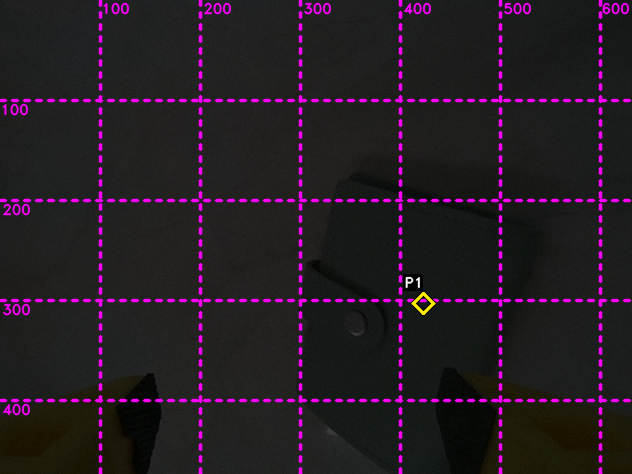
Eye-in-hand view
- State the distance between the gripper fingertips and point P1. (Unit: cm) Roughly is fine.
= 7
